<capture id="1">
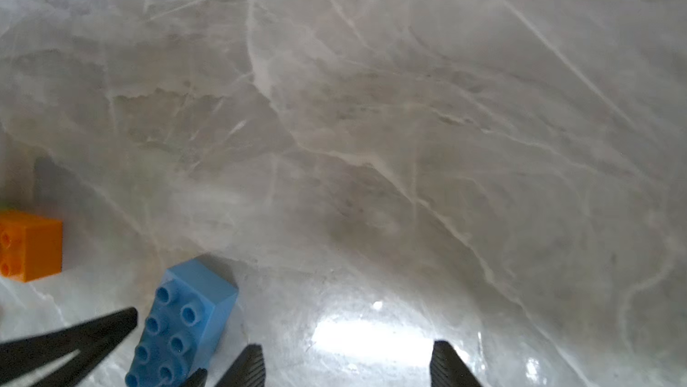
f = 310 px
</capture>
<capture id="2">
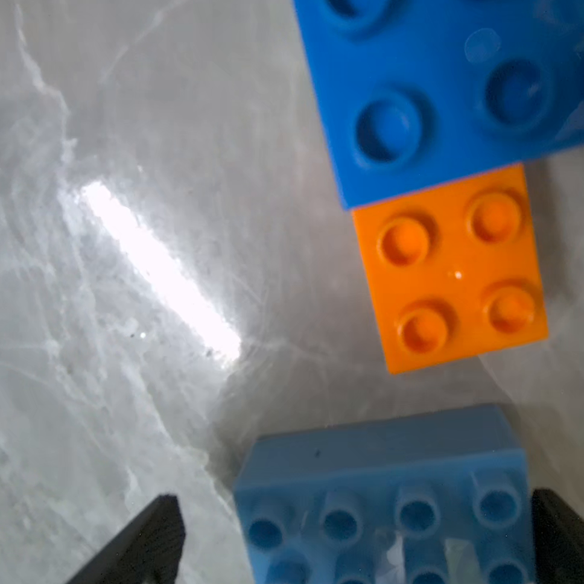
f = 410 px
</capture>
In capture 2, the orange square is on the right.
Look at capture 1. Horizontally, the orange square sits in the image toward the left.
